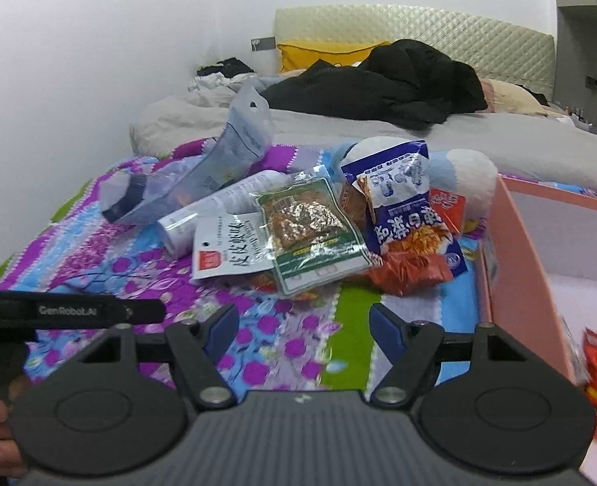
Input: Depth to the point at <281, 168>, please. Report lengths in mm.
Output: It's about 480 mm away.
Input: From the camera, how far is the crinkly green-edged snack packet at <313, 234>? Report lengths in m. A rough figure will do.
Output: 0.34 m.
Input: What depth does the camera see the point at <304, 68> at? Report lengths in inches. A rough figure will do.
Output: That's 58 in.
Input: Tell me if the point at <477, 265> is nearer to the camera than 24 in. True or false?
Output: True.
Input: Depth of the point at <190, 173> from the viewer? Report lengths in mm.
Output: 370 mm, roughly.
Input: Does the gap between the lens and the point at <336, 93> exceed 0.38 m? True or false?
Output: True.
